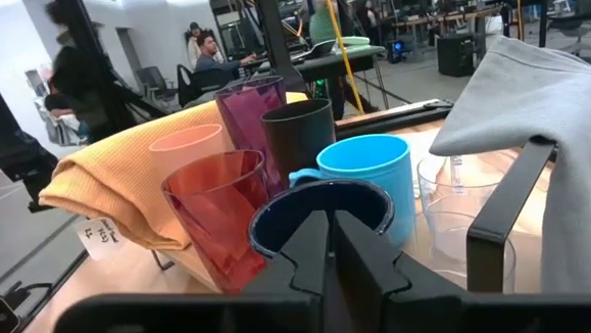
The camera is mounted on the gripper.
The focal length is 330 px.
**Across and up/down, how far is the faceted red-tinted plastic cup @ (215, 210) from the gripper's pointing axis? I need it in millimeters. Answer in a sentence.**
To center the faceted red-tinted plastic cup @ (215, 210) on the tool axis, the gripper moves 78 millimeters left and 68 millimeters down.

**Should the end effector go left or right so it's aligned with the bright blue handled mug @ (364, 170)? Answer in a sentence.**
Relative to the end effector, the bright blue handled mug @ (364, 170) falls on the right.

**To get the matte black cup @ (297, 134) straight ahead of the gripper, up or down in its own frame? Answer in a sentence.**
In gripper coordinates, pointing straight at the matte black cup @ (297, 134) requires the gripper to move down.

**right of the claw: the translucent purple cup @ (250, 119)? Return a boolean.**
False

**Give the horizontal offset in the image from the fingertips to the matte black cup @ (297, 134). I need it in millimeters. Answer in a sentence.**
The TCP must translate sideways to align with the matte black cup @ (297, 134), by 14 millimeters left.

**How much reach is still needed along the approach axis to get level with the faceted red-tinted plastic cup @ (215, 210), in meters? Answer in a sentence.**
Along where the gripper points, the separation between its tips and the faceted red-tinted plastic cup @ (215, 210) is 0.134 meters.

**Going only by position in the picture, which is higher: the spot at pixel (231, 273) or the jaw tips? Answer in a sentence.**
In the picture, the jaw tips appear higher than the spot at pixel (231, 273).

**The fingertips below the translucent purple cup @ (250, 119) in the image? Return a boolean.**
True.

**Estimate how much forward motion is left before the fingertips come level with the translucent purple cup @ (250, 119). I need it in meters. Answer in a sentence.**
Along where the gripper points, the separation between its tips and the translucent purple cup @ (250, 119) is 0.291 meters.

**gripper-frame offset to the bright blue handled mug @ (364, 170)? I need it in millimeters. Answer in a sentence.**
The hand-frame displacement from the fingertips to the bright blue handled mug @ (364, 170) is 43 millimeters right, 44 millimeters down and 161 millimeters forward.

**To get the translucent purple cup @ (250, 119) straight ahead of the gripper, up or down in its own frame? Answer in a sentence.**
For pointing at the translucent purple cup @ (250, 119), the required vertical shift in the gripper's frame is down.

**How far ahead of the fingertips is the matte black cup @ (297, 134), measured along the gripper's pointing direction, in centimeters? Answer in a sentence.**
In the pointing direction, the distance still to close between the jaws and the matte black cup @ (297, 134) is 22.4 centimeters.

